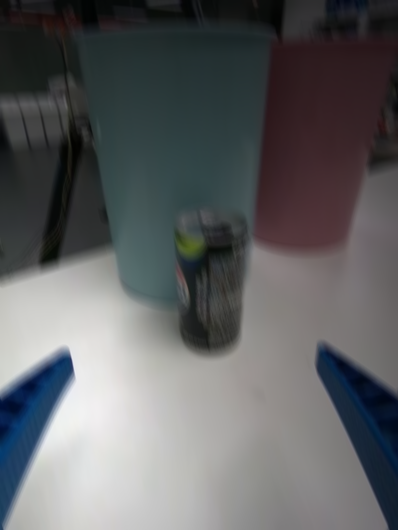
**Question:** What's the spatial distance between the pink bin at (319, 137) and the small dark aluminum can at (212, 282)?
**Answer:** 0.213 metres

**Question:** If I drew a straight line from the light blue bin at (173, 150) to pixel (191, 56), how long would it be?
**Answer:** 0.060 metres

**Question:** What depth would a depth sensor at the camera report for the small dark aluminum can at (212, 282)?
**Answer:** 0.226 metres

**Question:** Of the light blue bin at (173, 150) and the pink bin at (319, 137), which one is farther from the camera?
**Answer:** the pink bin

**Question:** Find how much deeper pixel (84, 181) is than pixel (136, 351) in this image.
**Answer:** 3.502 metres

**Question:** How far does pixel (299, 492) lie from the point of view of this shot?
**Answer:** 0.169 metres

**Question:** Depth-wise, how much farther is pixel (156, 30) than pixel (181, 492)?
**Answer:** 0.027 metres

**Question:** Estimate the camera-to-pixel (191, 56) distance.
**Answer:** 0.207 metres

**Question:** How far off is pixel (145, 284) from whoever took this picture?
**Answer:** 0.313 metres

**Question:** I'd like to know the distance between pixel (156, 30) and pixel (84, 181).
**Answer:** 3.885 metres

